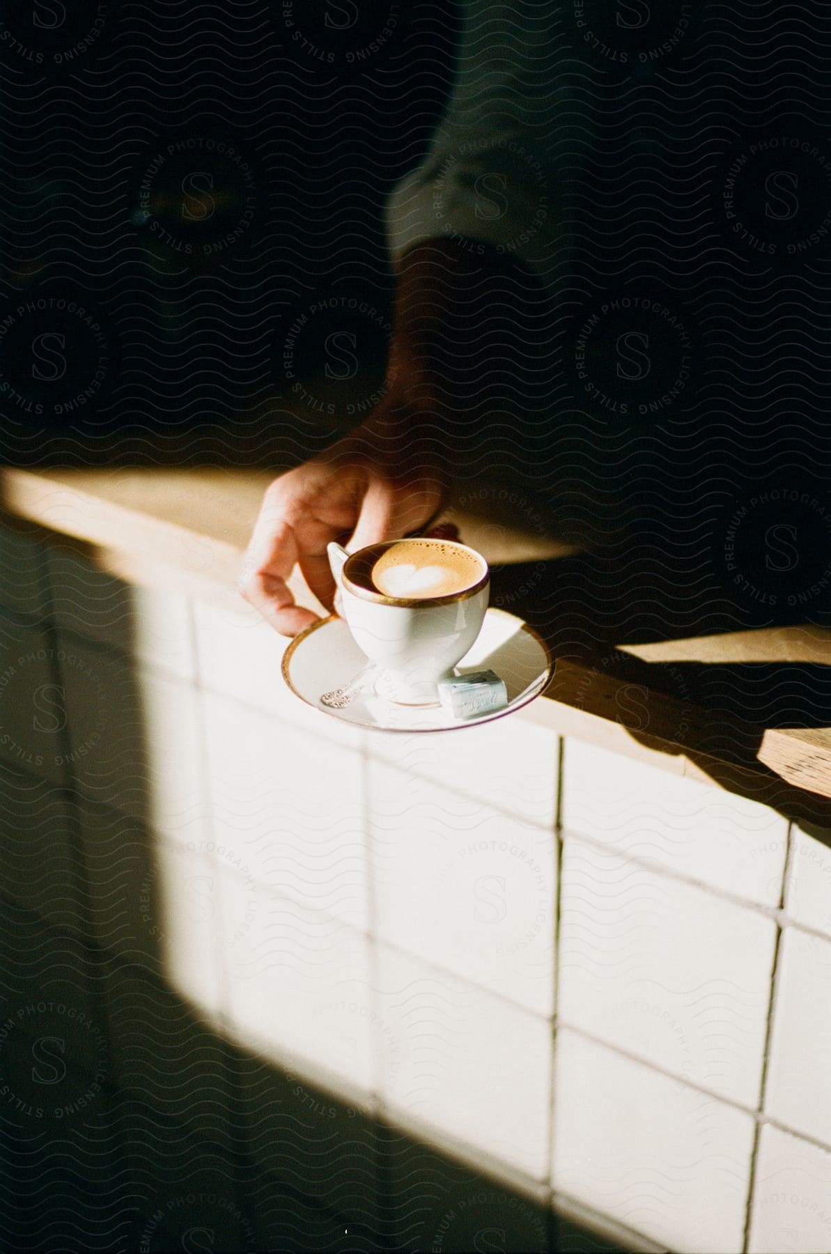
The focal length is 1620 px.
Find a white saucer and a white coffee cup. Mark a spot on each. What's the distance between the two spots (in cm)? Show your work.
White saucer: pixel (368, 711), depth ~ 81.9 cm
White coffee cup: pixel (412, 618), depth ~ 80.0 cm
Offset in the image plane ~ 5.2 cm
Depth offset = 81.9 - 80.0 = 1.9 cm
Total distance = sqrt(offset in the image plane**2 + depth offset**2) = sqrt(5.2**2 + 1.9**2) = 5.5 cm
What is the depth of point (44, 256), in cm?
111.4
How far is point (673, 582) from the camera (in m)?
0.889
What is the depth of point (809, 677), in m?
0.840
